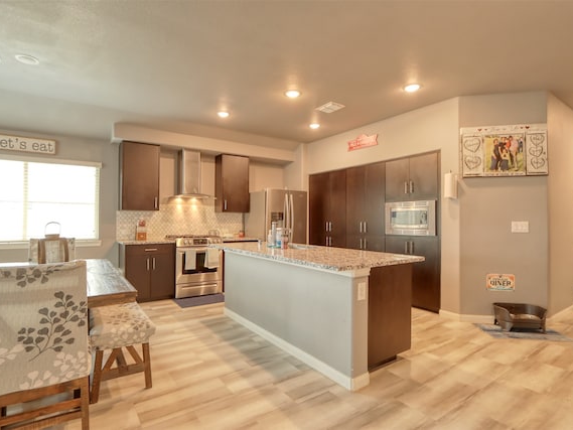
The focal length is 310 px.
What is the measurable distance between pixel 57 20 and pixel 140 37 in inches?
21.9

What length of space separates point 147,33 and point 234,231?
406cm

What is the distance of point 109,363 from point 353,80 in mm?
3341

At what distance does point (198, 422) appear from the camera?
187cm

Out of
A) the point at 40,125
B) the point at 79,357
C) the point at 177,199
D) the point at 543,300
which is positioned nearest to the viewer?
the point at 79,357

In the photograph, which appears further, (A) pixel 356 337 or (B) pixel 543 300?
(B) pixel 543 300

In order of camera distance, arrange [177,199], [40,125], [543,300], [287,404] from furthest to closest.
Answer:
[177,199] > [40,125] > [543,300] > [287,404]

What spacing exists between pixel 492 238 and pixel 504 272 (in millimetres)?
419

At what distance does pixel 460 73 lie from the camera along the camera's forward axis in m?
3.16

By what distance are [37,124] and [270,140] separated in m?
3.48

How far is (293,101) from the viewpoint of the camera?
391 cm

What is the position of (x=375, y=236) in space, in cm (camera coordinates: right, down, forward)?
(135, 32, 478)

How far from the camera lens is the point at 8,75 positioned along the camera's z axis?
3102 mm

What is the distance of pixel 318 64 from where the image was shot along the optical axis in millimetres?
2983

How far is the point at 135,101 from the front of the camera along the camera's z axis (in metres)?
3.83

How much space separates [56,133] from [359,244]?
495cm

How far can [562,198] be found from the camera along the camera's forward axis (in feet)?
13.0

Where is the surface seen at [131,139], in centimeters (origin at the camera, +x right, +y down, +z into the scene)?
(-236, -115, 469)

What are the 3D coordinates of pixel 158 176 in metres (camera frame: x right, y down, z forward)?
(-2.07, -0.62, 4.99)

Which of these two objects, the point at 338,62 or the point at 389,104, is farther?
the point at 389,104

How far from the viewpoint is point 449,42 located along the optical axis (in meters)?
2.61

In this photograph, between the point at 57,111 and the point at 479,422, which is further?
the point at 57,111

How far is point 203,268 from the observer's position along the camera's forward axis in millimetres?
5065
